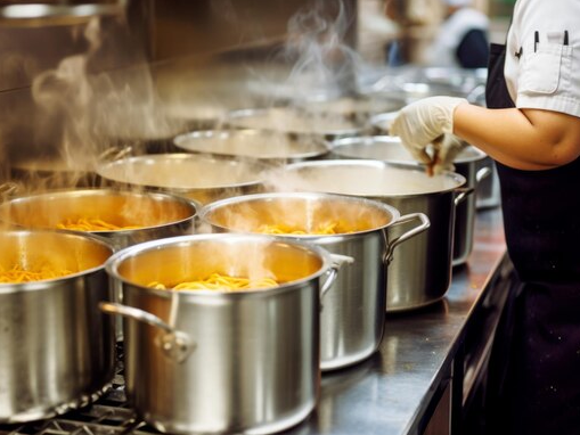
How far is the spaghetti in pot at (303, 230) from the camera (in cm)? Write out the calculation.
Endpoints: (258, 230), (346, 226)
Real span: about 20.5 cm
Span in pixels = sqrt((346 - 258)^2 + (230 - 226)^2) = 88 px
Focal length: about 870 px
Depth = focal length * real span / span in pixels = 870 * 20.5 / 88 = 202.7 cm
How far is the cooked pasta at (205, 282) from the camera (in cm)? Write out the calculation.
Endpoints: (149, 283), (278, 283)
Real span: about 24.2 cm
Span in pixels = 278 - 149 = 129 px
Depth = focal length * real span / span in pixels = 870 * 24.2 / 129 = 163.2 cm
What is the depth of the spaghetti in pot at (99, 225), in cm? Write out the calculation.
Endpoints: (62, 221), (139, 228)
Real span: about 17.7 cm
Span in pixels = sqrt((139 - 62)^2 + (228 - 221)^2) = 77 px
Depth = focal length * real span / span in pixels = 870 * 17.7 / 77 = 200.0 cm
